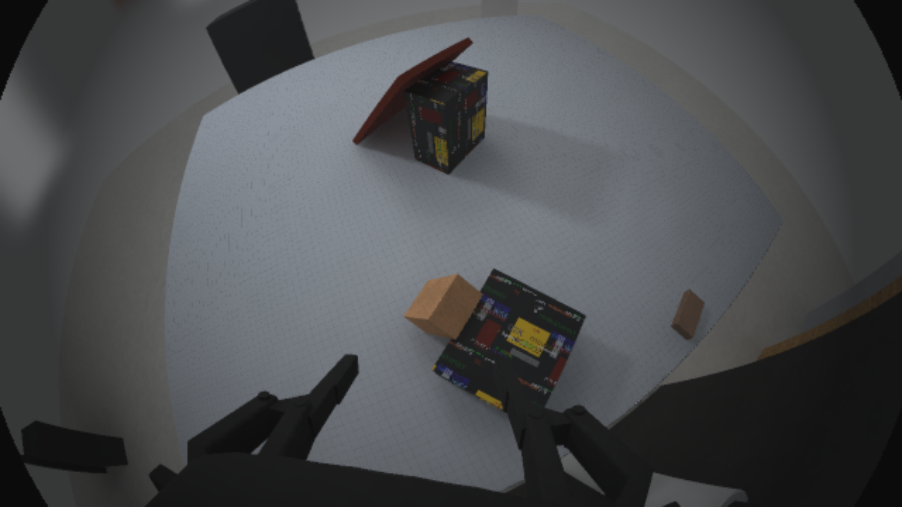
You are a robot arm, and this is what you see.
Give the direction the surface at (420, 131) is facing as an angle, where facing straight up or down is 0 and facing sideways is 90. roughly 90°
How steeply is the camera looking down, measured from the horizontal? roughly 62°
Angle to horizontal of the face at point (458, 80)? roughly 1°
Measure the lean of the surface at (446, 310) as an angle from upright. roughly 58°
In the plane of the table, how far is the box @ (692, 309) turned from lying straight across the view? roughly 48°
